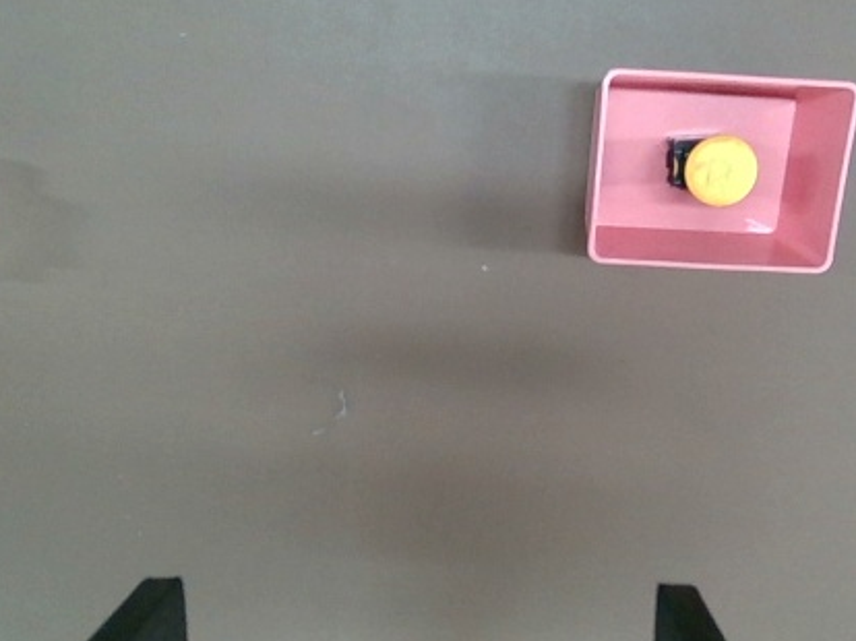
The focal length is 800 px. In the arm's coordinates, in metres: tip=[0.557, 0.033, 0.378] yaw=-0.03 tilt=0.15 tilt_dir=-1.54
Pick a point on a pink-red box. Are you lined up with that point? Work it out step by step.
Pink-red box: pixel (701, 245)
Where the gripper would land: (453, 252)
Offset right in the picture ~ 0.157 m
Offset up in the picture ~ 0.009 m
Picture right, in the arm's axes = (cos(yaw), sin(yaw)) = (cos(-0.03), sin(-0.03)) = (1.000, -0.030)
Picture up, in the arm's axes = (-sin(yaw), cos(yaw)) = (0.030, 1.000)
Move = offset right * picture right + offset up * picture up = 0.157 * (1.000, -0.030) + 0.009 * (0.030, 1.000) = (0.157, 0.004) m
Target = tip + move = (0.557, 0.033) + (0.157, 0.004) = (0.714, 0.037) m
Distance to move = sqrt(0.157**2 + 0.004**2) = 0.157 m
Lined up (within 0.02 m)? 0.157 >= 0.02, so no
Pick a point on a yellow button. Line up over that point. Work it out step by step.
Yellow button: pixel (718, 172)
Where the gripper would land: (453, 252)
Offset right in the picture ~ 0.147 m
Offset up in the picture ~ 0.059 m
Picture right, in the arm's axes = (cos(yaw), sin(yaw)) = (cos(-0.03), sin(-0.03)) = (1.000, -0.030)
Picture up, in the arm's axes = (-sin(yaw), cos(yaw)) = (0.030, 1.000)
Move = offset right * picture right + offset up * picture up = 0.147 * (1.000, -0.030) + 0.059 * (0.030, 1.000) = (0.149, 0.055) m
Target = tip + move = (0.557, 0.033) + (0.149, 0.055) = (0.706, 0.088) m
Distance to move = sqrt(0.149**2 + 0.055**2) = 0.159 m
Lined up to begin with (within 0.02 m)? 0.159 >= 0.02, so no
